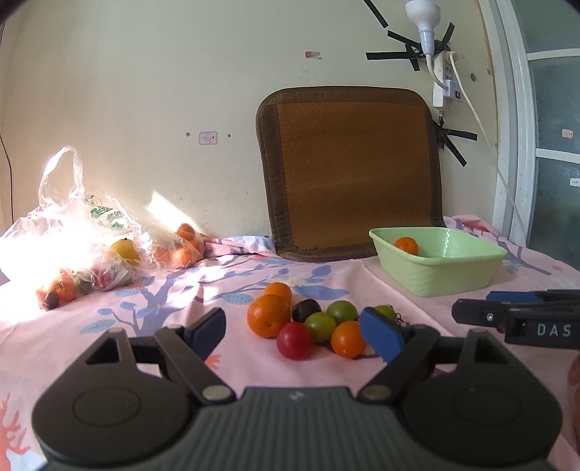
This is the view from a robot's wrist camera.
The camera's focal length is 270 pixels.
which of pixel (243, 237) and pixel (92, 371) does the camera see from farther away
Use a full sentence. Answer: Of pixel (243, 237) and pixel (92, 371), the one farther from the camera is pixel (243, 237).
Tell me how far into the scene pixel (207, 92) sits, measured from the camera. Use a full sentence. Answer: From the lens, pixel (207, 92) is about 418 millimetres away.
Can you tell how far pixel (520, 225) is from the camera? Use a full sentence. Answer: The range from the camera to pixel (520, 225) is 534 millimetres.
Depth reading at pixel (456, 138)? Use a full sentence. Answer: The distance between the lens and pixel (456, 138) is 546 millimetres.
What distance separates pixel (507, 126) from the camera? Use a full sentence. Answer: Looking through the camera, pixel (507, 126) is about 523 millimetres away.
